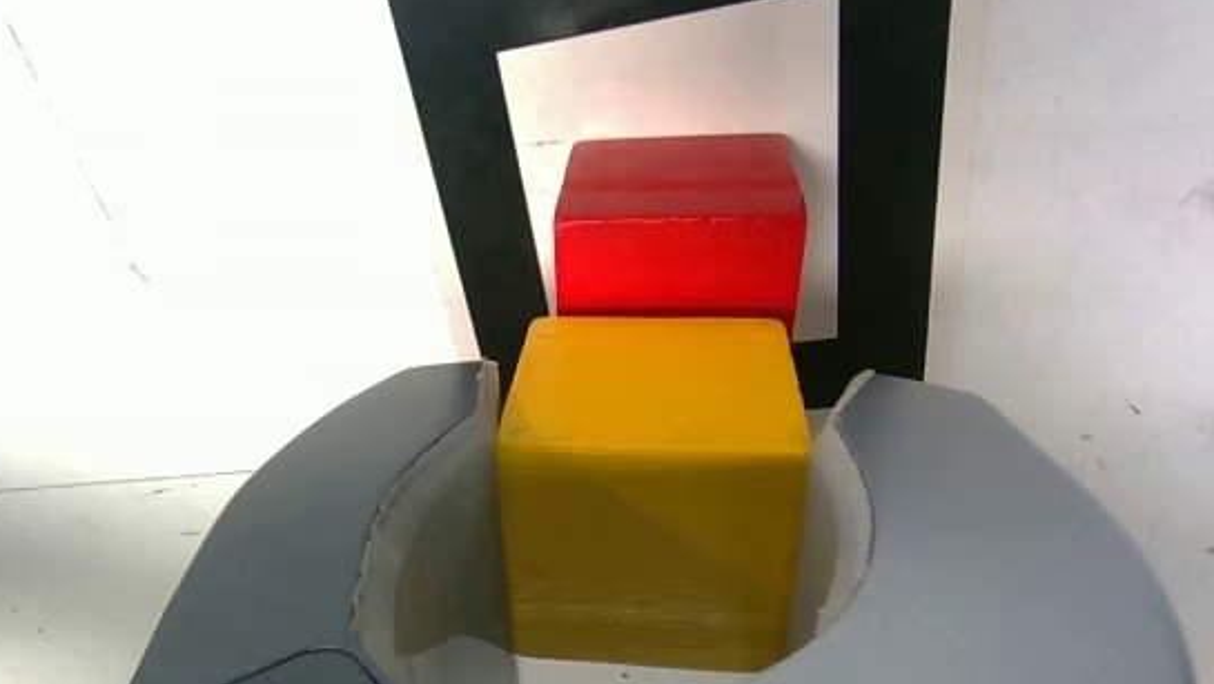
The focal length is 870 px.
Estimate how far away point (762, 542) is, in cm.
11.2
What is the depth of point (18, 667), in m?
0.32
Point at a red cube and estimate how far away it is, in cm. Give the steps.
Position in the image: (682, 228)
Endpoints: (556, 215), (805, 235)
Size in pixels = sqrt((805 - 556)^2 + (235 - 215)^2) = 250 px
Actual size: about 3.9 cm
Distance = focal length * actual size / size in pixels = 870 * 3.9 / 250 = 13.6 cm
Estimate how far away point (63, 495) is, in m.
0.26
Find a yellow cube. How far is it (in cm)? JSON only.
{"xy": [656, 486], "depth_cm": 11.0}
